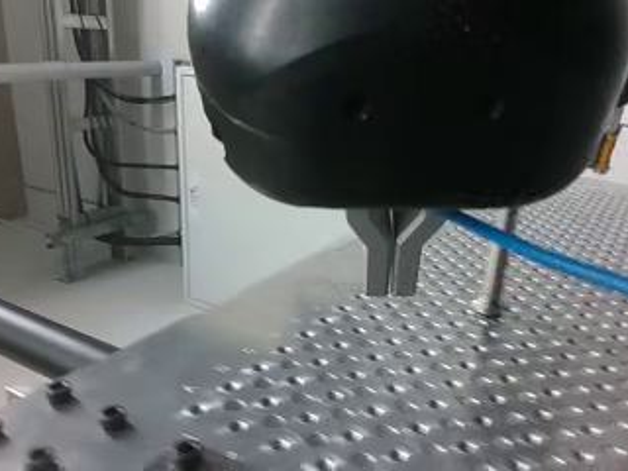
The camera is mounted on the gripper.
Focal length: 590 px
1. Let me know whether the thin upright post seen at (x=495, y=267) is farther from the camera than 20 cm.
Yes
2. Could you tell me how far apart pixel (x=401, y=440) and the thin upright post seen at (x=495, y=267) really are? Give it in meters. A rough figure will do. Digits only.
0.14
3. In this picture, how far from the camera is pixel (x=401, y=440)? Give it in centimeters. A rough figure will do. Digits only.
23
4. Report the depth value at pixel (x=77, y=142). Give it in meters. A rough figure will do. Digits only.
2.00
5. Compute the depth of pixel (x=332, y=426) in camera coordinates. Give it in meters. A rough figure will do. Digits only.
0.23
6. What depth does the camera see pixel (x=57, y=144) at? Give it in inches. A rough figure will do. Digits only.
75
